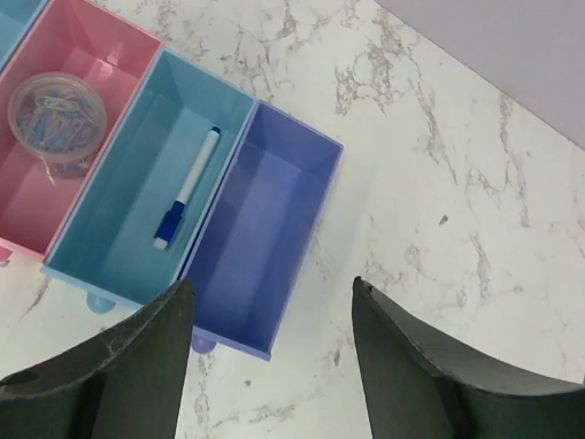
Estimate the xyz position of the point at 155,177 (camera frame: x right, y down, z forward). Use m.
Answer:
(-0.109, -0.033, 0.355)

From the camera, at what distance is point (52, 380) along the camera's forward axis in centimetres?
6.9

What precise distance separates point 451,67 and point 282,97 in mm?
204

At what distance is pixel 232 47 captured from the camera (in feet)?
1.324

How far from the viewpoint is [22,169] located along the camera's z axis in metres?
0.323

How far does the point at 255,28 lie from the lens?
415 millimetres

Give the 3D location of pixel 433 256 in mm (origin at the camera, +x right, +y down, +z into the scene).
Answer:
(137, 36, 440)

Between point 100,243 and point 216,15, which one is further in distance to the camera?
point 216,15

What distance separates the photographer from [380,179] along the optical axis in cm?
43.4

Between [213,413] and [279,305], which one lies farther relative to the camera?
[213,413]

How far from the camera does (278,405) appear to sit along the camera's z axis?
362mm

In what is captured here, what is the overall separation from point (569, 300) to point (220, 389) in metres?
0.389

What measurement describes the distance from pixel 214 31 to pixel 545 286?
42.4cm

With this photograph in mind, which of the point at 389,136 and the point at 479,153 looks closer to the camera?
the point at 389,136

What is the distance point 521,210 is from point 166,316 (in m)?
0.472

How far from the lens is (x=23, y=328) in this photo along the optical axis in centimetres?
30.8

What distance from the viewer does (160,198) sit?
0.354 metres

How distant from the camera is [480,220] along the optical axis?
18.47 inches

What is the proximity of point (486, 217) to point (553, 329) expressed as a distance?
0.139m

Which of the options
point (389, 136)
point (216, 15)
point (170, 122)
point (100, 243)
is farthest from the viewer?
point (389, 136)

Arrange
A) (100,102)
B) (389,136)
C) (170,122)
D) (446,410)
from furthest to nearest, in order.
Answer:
1. (389,136)
2. (170,122)
3. (100,102)
4. (446,410)

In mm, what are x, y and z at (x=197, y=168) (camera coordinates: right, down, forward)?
(-77, -41, 359)

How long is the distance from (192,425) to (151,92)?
25.4 cm
